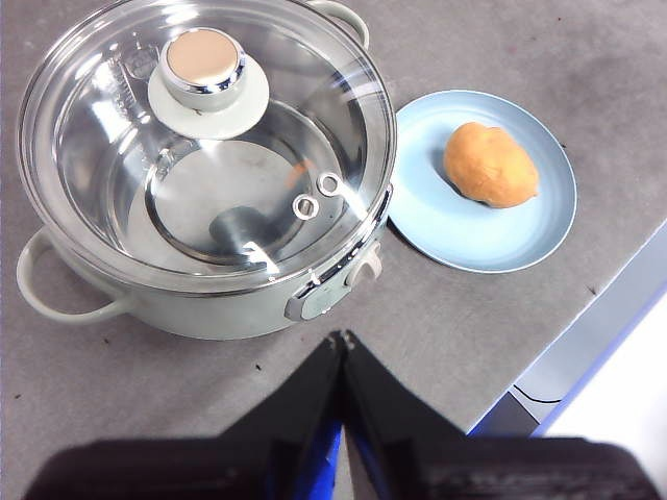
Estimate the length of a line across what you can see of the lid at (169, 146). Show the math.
Physical size ≈ 23.5 cm
Opposite edges: (20, 146), (394, 146)
Size in the image = 394 − 20 = 374 px
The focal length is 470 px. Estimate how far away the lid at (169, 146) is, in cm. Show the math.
Distance from the camera = focal length × physical size / size in the image = 470 × 23.5 / 374 = 29.5 cm
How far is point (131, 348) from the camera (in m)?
0.39
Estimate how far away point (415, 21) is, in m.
0.55
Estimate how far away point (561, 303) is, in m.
0.44
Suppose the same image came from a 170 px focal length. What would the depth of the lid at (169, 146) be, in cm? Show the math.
Distance from the camera = focal length × physical size / size in the image = 170 × 23.5 / 374 = 10.7 cm
